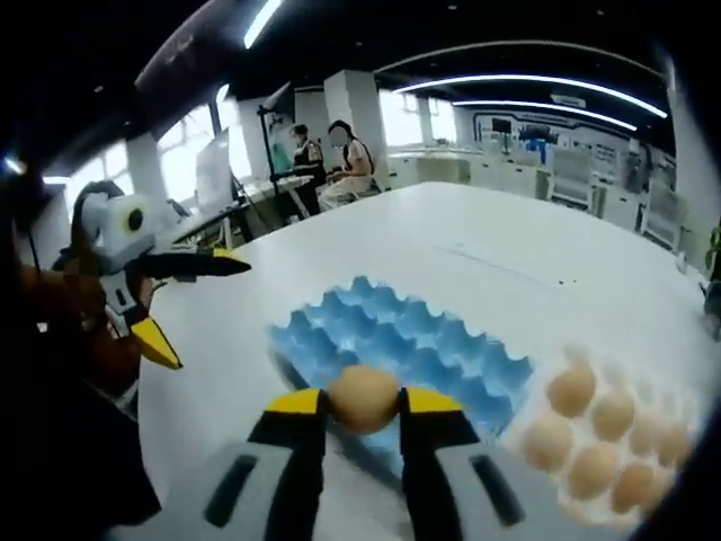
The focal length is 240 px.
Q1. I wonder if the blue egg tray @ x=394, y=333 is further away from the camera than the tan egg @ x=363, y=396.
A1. Yes.

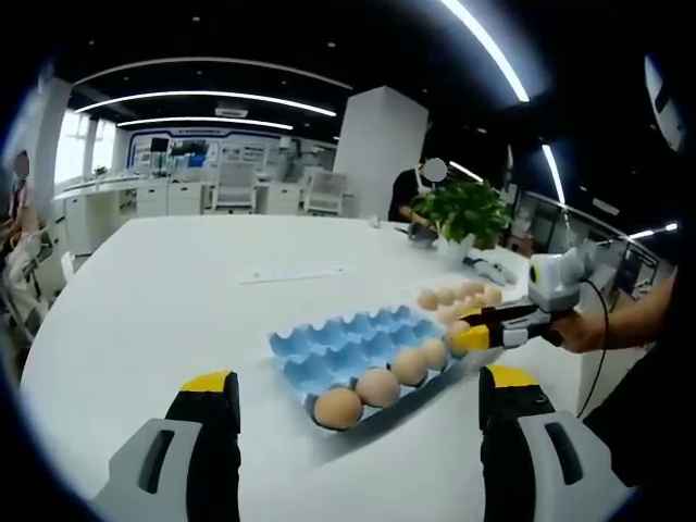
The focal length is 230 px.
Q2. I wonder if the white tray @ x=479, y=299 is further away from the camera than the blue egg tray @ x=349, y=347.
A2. Yes.

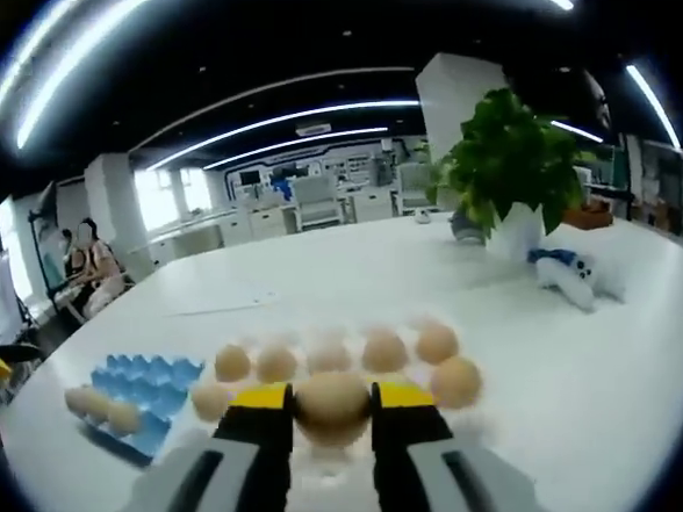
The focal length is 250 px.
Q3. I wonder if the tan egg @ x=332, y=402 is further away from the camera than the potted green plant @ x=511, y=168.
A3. No.

